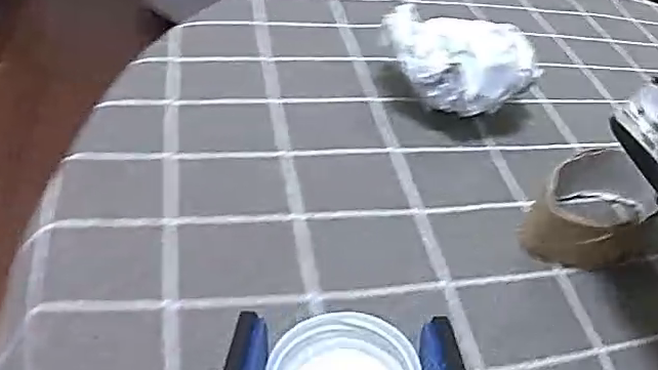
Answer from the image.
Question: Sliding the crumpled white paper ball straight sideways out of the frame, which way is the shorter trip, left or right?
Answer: right

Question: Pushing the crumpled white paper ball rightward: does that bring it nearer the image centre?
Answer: no

